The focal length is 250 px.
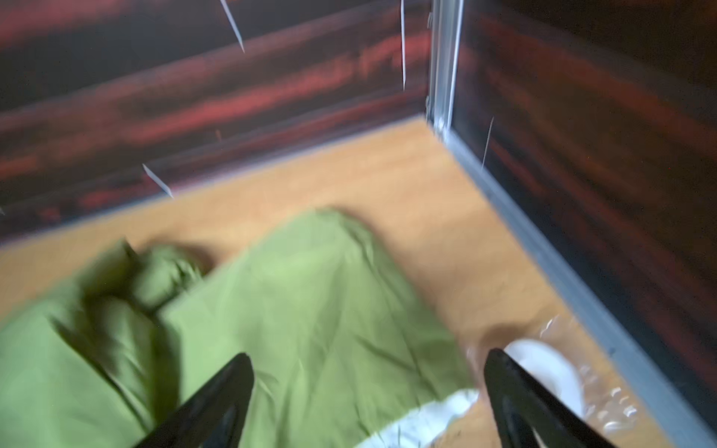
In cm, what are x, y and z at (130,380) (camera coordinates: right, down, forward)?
(-17.2, 10.9, 18.4)

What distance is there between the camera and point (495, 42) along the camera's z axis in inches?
12.21

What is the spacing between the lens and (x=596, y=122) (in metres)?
0.219

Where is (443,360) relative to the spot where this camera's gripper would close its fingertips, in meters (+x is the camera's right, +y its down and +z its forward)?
(0.065, 0.055, 0.109)

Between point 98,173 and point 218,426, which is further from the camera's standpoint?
point 98,173

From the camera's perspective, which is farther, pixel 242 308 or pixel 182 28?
pixel 182 28

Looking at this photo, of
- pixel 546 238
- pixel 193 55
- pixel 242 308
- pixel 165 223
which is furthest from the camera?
pixel 165 223

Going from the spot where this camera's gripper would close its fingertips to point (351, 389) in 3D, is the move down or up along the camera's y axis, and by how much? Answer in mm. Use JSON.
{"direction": "down", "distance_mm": 76}

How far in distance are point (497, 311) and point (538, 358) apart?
0.051m

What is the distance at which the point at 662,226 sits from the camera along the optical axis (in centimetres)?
19.3

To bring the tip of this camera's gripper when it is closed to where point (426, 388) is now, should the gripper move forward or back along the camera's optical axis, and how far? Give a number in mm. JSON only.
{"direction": "forward", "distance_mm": 97}

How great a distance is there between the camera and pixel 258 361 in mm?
212

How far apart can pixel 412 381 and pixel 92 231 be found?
0.526 meters

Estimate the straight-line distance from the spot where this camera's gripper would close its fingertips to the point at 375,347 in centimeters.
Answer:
13.1

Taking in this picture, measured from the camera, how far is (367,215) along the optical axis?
1.082 ft

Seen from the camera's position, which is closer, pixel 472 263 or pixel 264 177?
pixel 472 263

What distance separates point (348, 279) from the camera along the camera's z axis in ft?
0.798

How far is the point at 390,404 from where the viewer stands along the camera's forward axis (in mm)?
189

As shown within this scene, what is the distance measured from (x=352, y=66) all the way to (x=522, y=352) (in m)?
0.410

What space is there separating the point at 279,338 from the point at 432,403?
134 mm

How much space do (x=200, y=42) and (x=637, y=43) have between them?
17.55 inches

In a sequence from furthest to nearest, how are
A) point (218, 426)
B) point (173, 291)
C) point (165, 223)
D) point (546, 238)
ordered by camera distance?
point (165, 223), point (546, 238), point (173, 291), point (218, 426)

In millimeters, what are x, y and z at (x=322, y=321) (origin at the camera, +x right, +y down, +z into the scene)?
(-40, 86, 230)

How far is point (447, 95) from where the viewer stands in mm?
440

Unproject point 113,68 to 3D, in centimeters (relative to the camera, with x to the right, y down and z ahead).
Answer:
(-32.3, -18.4, 32.1)

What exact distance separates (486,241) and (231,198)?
1.208 ft

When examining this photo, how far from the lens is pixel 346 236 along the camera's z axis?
10.24 inches
